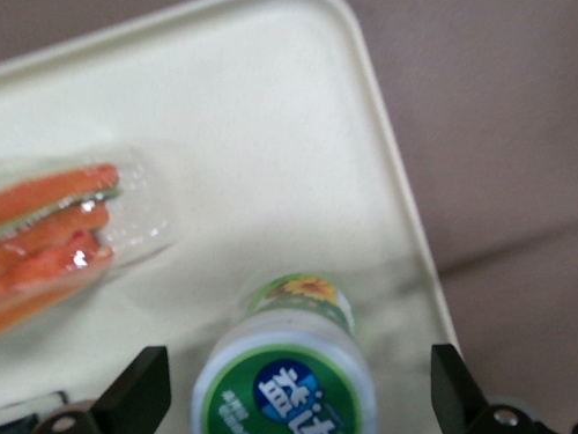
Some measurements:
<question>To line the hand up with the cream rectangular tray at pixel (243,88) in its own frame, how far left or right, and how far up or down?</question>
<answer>0.032 m to the left, 0.096 m up</answer>
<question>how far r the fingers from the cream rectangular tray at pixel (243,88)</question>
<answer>0.119 m</answer>
